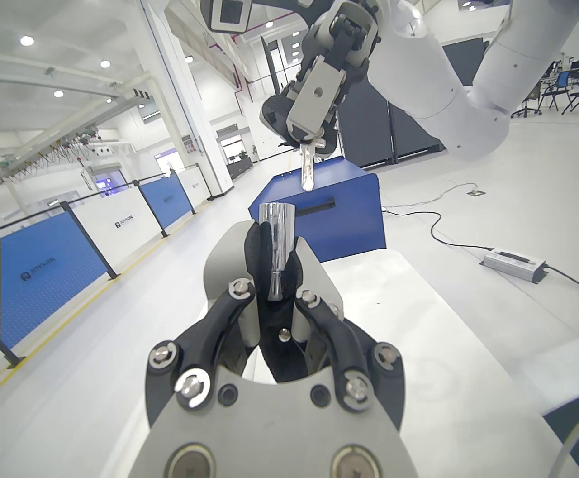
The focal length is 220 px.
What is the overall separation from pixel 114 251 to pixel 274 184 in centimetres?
326.4

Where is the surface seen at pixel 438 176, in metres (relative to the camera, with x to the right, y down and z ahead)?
(2.061, -0.847, 2.669)

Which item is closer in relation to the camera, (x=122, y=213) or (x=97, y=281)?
(x=97, y=281)

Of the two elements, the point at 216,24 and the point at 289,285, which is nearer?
the point at 289,285

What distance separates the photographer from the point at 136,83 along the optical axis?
178.15 inches

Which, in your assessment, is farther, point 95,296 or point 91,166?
point 91,166

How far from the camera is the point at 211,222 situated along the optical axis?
13.762 ft

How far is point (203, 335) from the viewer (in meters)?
0.069

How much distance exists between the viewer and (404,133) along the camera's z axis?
3.514 meters

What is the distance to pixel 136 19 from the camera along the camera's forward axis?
375.4 cm

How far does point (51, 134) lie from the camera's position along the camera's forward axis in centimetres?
449.0

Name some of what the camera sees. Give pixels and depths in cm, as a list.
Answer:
- key (306, 167): 14.0 cm
- lock (276, 236): 11.0 cm

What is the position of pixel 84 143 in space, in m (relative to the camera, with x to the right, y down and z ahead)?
(-4.444, -2.299, 4.713)

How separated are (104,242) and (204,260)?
1713mm

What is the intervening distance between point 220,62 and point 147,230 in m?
5.691

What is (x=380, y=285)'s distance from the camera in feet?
1.688

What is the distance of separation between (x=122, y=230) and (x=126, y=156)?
10.342 feet

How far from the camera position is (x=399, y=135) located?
353.1 cm
